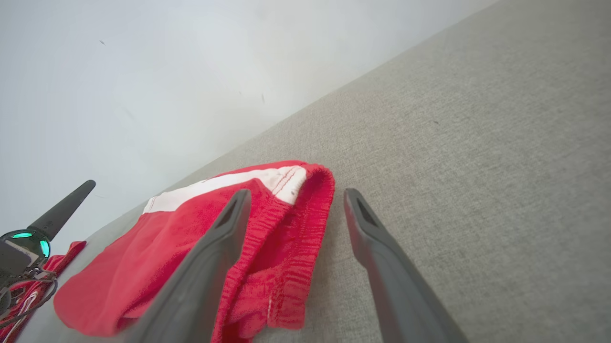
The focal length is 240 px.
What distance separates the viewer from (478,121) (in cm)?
14.8

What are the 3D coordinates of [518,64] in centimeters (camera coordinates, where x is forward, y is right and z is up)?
(16.4, 15.6, 7.8)

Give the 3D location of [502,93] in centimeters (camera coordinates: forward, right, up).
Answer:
(15.3, 13.3, 5.2)

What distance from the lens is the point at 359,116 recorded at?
0.707 feet

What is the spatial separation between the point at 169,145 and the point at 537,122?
600mm

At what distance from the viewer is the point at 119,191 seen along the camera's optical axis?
0.623 metres

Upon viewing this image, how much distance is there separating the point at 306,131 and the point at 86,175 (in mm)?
652

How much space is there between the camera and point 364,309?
0.110 meters

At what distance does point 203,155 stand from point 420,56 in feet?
1.588

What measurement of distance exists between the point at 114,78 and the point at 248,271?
1.653ft

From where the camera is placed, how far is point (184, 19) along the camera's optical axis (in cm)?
37.2

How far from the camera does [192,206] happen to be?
6.34 inches

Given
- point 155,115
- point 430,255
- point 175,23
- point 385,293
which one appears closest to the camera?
point 385,293

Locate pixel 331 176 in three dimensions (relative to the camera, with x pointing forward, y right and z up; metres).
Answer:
(0.143, 0.016, -0.003)

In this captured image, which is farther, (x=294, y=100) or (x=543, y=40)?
(x=294, y=100)

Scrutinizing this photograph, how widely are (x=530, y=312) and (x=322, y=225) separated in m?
0.090

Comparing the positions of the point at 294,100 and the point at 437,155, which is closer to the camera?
the point at 437,155

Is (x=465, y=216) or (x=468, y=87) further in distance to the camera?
(x=468, y=87)

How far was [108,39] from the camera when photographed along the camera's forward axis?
1.261 ft

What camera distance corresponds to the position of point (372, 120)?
202 millimetres

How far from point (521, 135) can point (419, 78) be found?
0.108m

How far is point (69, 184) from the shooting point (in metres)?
0.599

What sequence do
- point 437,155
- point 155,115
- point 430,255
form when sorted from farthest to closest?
point 155,115, point 437,155, point 430,255
